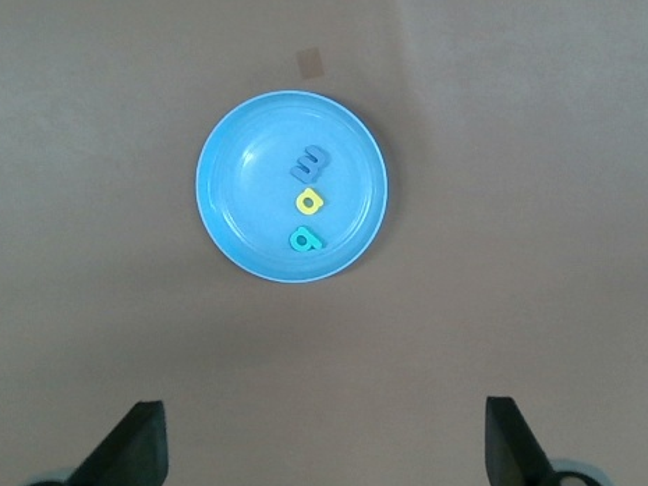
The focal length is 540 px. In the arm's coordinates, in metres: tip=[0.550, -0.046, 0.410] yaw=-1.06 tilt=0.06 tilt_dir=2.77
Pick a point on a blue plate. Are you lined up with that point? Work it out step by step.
Blue plate: at (257, 170)
Where the gripper would land: (371, 215)
Gap right in the picture ~ -0.121 m
Gap up in the picture ~ 0.048 m
Picture right, in the arm's axes = (cos(yaw), sin(yaw)) = (cos(-1.06), sin(-1.06)) = (0.489, -0.872)
Picture up, in the arm's axes = (-sin(yaw), cos(yaw)) = (0.872, 0.489)
Move = gap right * picture right + gap up * picture up = -0.121 * (0.489, -0.872) + 0.048 * (0.872, 0.489) = (-0.017, 0.129) m
New position = tip + move = (0.550, -0.046) + (-0.017, 0.129) = (0.533, 0.083) m
Distance to move = sqrt((-0.017)**2 + 0.129**2) = 0.130 m
Lined up (within 0.02 m)? 0.130 >= 0.02, so no
